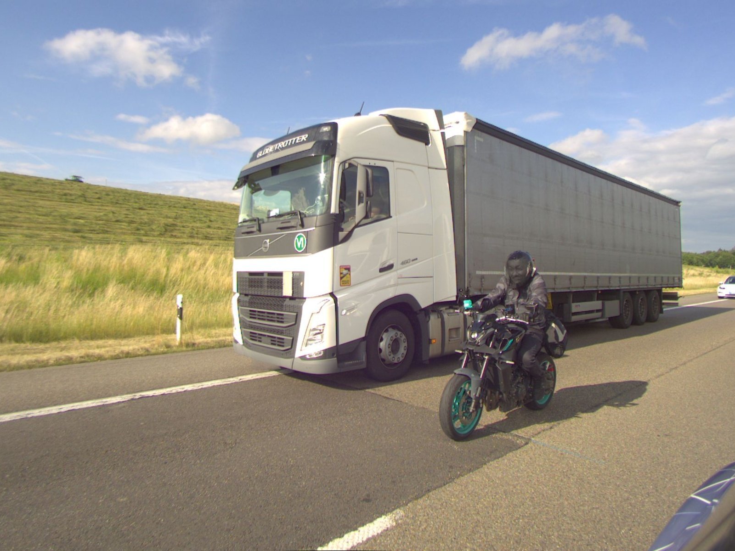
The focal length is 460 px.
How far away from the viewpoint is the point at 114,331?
35.2ft

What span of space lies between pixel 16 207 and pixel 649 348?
42.9 meters

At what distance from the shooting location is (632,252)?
12.9m

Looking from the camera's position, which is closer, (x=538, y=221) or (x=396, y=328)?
(x=396, y=328)

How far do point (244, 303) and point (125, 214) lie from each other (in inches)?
1618

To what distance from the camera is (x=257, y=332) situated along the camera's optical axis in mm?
6613

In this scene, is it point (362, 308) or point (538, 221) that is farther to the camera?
point (538, 221)

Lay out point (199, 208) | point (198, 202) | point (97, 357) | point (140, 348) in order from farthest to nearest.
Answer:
point (198, 202) > point (199, 208) > point (140, 348) > point (97, 357)

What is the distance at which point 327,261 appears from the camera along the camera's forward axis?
18.4 feet

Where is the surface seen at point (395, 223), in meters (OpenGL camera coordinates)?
(0.37, 0.69, -6.29)

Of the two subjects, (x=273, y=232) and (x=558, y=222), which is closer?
(x=273, y=232)

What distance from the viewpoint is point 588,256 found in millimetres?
10796

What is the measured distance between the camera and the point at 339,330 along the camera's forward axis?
5.65 m

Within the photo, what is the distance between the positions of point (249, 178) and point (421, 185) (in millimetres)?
2562

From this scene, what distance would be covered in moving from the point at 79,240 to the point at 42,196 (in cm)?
2254

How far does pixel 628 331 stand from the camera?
39.2 feet

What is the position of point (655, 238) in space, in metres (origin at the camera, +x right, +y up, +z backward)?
(8.70, 1.09, -14.40)

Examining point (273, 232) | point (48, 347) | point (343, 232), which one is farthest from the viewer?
point (48, 347)

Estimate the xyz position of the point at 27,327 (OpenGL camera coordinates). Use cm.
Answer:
(-746, -110, -958)

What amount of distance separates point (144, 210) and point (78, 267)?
105ft

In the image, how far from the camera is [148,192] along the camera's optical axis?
73.5 metres

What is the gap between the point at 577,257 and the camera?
10.3m

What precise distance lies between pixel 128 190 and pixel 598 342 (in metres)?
71.7
